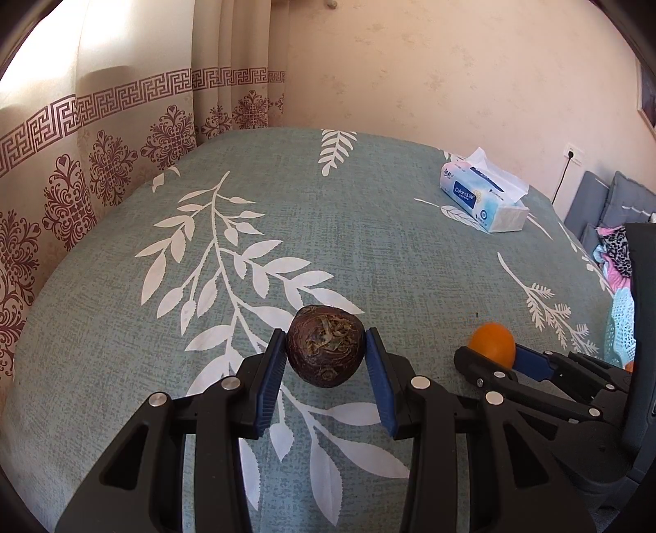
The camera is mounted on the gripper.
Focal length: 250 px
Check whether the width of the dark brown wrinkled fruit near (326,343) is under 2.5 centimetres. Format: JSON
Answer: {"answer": false}
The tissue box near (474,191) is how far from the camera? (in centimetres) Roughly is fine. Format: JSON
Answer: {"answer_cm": 28}
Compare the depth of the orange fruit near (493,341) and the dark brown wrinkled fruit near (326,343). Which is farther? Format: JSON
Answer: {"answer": "orange fruit"}
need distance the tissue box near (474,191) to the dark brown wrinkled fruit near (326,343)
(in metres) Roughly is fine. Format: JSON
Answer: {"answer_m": 0.30}
